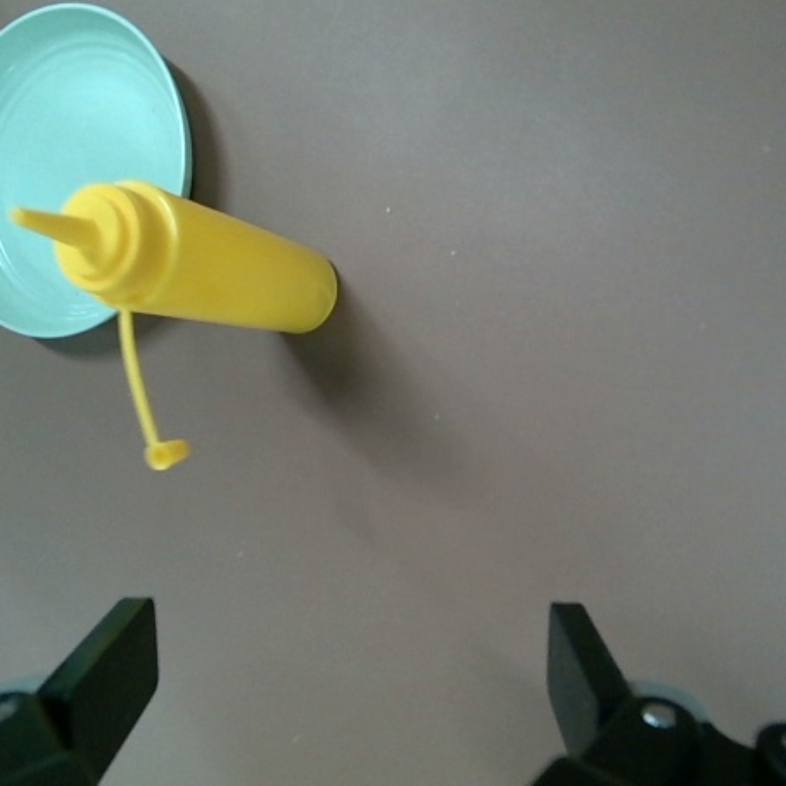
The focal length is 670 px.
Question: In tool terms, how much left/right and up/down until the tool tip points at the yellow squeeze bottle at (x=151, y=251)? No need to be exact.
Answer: 75 mm left, then 94 mm up

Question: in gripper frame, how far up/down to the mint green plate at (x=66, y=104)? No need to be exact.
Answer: 199 mm up

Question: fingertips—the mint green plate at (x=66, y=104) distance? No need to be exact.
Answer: 398 mm

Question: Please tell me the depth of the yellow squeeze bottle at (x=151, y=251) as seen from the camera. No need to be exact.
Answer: 229 mm

